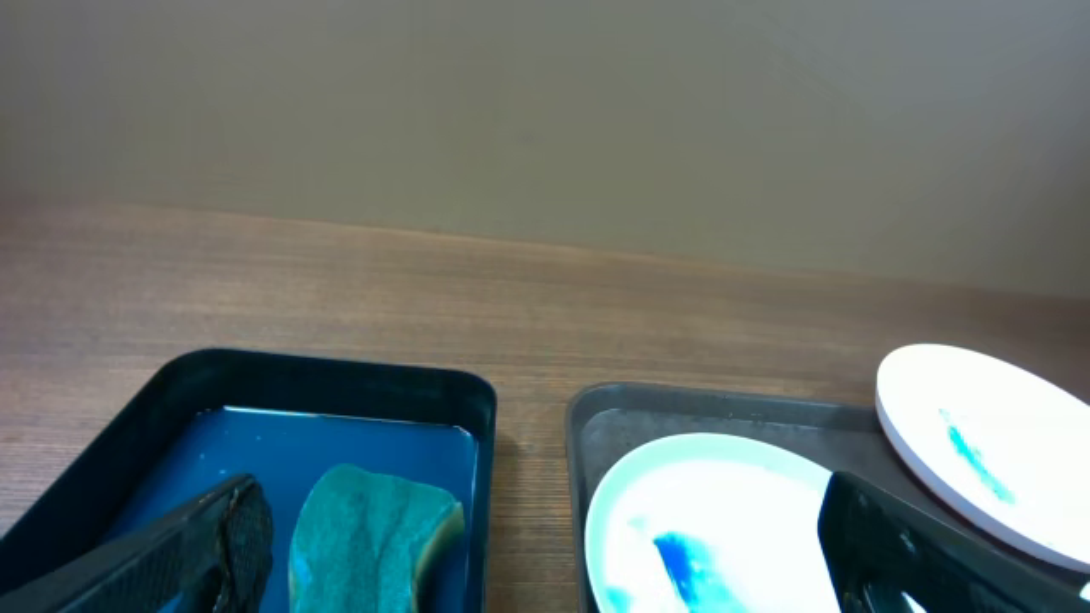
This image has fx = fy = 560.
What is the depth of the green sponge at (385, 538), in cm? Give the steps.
Actual size ≈ 7.1 cm
Edge pixels: (293, 538), (455, 538)
Size in the image = 455 - 293 = 162 px
Depth = focal length · actual size / size in the image = 560 · 7.1 / 162 = 24.5 cm
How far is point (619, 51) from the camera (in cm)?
51.7
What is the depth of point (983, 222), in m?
0.649
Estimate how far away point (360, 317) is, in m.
0.445
